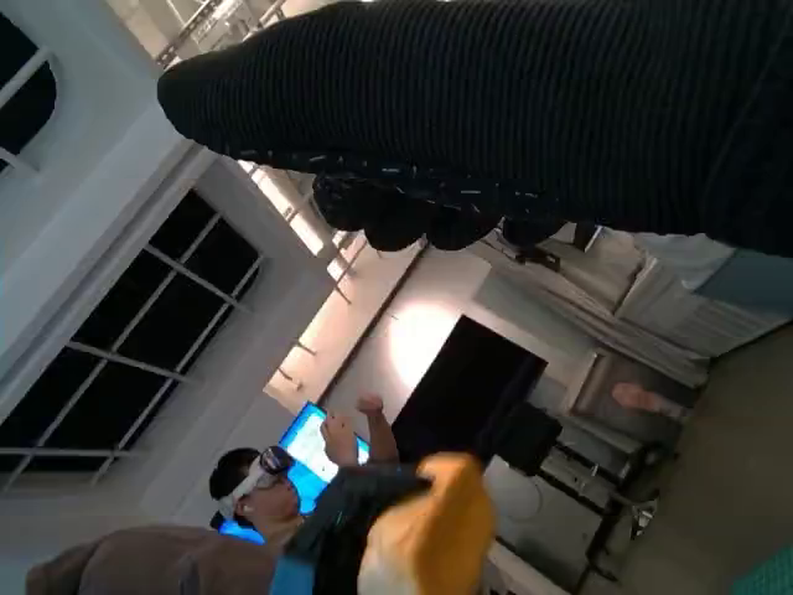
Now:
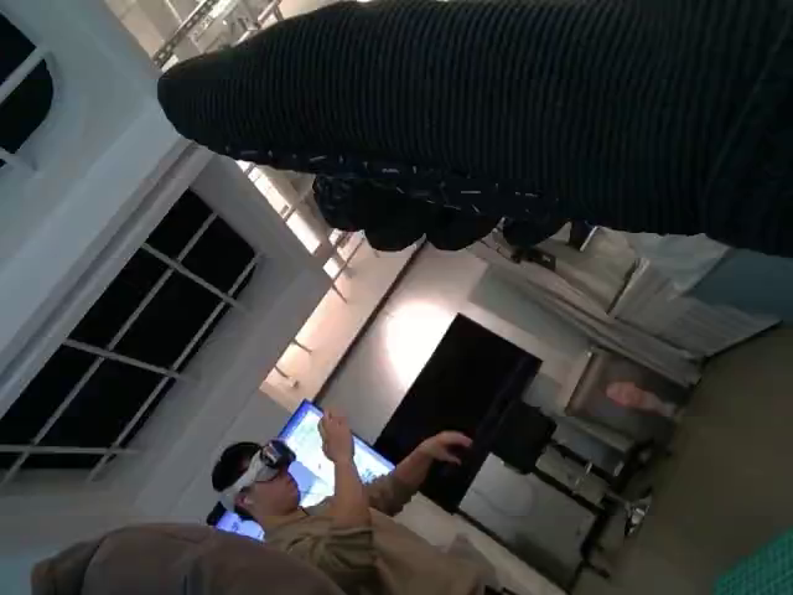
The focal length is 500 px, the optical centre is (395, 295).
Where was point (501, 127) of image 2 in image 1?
on the gripper
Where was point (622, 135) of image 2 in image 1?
on the gripper
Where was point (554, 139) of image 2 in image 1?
on the gripper
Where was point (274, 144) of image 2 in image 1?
on the gripper
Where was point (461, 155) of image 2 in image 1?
on the gripper
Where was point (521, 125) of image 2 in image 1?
on the gripper
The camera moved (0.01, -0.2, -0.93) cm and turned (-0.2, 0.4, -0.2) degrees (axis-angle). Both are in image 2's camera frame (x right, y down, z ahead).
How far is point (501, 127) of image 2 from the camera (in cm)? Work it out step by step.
Match in image 1: it moves with the camera, so can't triangulate
Estimated depth: about 6.4 cm
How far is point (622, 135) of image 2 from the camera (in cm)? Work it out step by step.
Match in image 1: it moves with the camera, so can't triangulate
Estimated depth: about 5.9 cm
